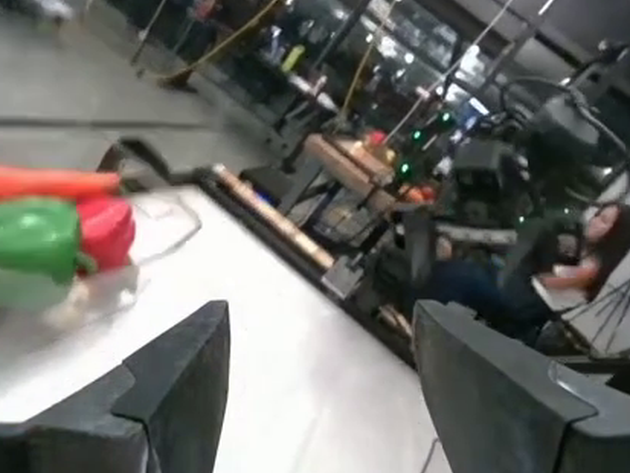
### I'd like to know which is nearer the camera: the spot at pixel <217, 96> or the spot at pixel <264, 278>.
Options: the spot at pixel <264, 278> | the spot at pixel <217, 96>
the spot at pixel <264, 278>

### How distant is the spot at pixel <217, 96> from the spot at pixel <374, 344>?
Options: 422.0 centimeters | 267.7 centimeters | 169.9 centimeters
422.0 centimeters

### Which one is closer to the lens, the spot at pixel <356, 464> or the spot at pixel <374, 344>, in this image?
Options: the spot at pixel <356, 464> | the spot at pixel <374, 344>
the spot at pixel <356, 464>

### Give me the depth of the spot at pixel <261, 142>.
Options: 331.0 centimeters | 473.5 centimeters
473.5 centimeters

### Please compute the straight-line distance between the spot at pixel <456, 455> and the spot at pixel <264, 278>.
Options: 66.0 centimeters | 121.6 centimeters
66.0 centimeters

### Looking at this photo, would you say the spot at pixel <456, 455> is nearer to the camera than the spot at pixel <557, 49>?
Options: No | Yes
Yes

